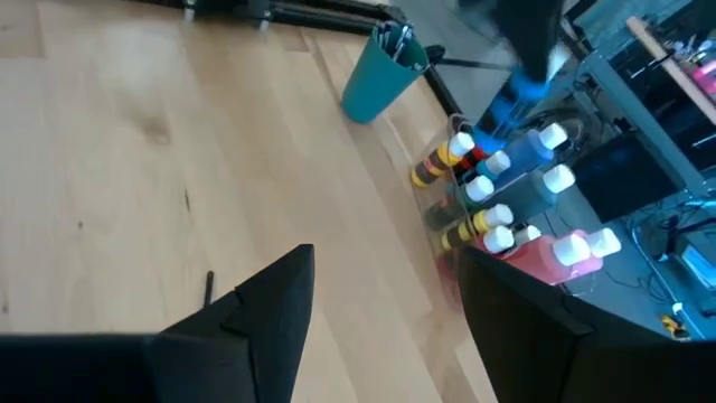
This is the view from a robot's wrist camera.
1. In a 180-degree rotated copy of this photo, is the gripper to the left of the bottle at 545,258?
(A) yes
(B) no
(B)
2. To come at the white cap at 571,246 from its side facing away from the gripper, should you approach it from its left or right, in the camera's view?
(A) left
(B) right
(B)
